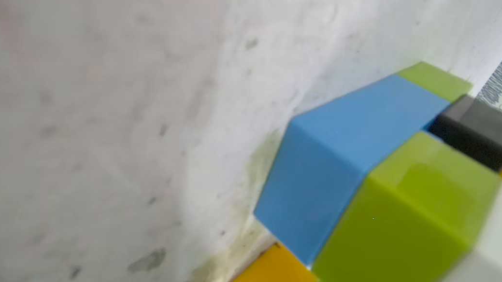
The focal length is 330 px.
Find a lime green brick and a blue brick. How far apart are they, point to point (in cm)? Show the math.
Lime green brick: at (414, 216), depth ≈ 6.0 cm
Blue brick: at (340, 137), depth ≈ 7.4 cm
Difference across the image ≈ 1.6 cm
Depth difference = 7.4 - 6.0 = 1.4 cm
Total distance = √(difference across the image² + depth difference²) = √(1.6² + 1.4²) = 2.1 cm
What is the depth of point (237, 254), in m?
0.102
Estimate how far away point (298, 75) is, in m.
0.066
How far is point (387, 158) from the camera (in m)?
0.071
